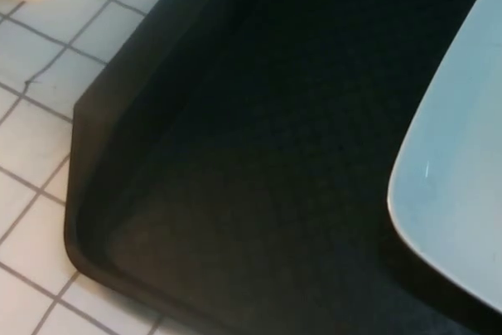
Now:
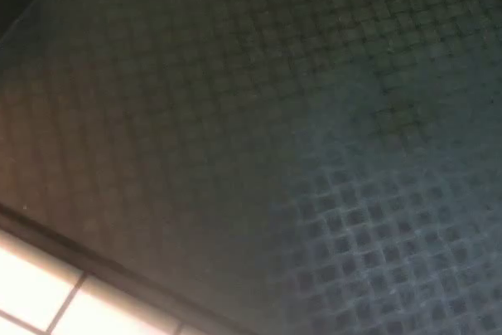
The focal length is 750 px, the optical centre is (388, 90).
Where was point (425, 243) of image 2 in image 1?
out of view
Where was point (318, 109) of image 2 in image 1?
hidden
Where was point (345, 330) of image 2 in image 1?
out of view
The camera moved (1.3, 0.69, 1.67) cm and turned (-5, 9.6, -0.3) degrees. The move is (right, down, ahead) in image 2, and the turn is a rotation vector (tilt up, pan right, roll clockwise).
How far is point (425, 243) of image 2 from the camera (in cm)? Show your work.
Match in image 1: out of view, so can't triangulate
Depth ~ 35.6 cm
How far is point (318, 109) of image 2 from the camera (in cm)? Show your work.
Match in image 1: hidden, so can't triangulate
Depth ~ 37.9 cm
